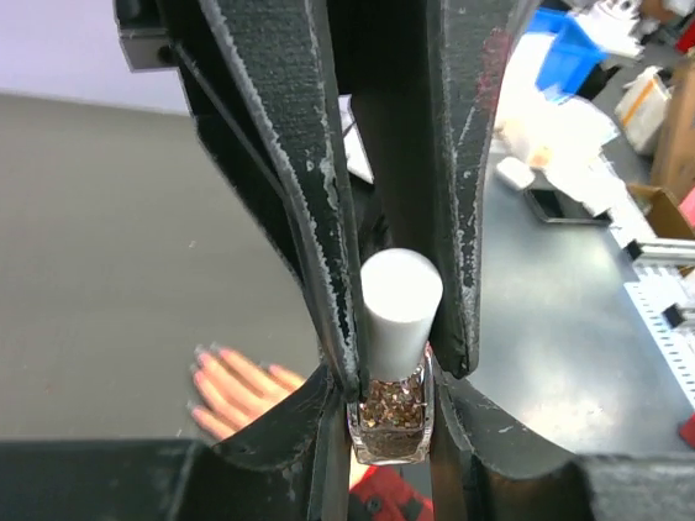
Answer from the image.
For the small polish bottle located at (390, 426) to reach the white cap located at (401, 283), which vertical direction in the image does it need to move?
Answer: up
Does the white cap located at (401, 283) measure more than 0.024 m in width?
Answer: nope
